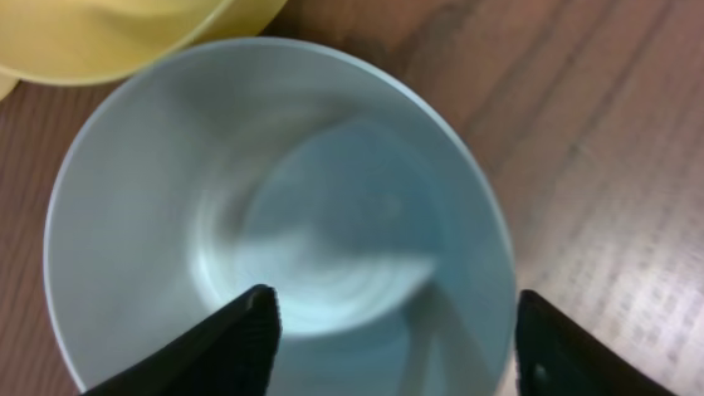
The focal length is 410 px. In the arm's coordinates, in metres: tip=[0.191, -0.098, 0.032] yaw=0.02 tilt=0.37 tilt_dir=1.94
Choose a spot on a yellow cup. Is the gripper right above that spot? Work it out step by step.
Yellow cup: pixel (99, 9)
Spot straight below the gripper: (408, 264)
Error right in the image ≈ -0.109 m
Error up in the image ≈ 0.087 m
Image right, in the arm's axes = (cos(yaw), sin(yaw)) = (cos(0.02), sin(0.02)) = (1.000, 0.020)
Image up, in the arm's axes = (-sin(yaw), cos(yaw)) = (-0.020, 1.000)
Move = error right × image right + error up × image up = -0.109 × (1.000, 0.020) + 0.087 × (-0.020, 1.000) = (-0.111, 0.085) m
Goal = tip + move = (0.191, -0.098) + (-0.111, 0.085) = (0.080, -0.013) m
Distance to move = √((-0.111)² + 0.085²) = 0.140 m
Lined up (within 0.02 m)? 0.140 ≥ 0.02, so no
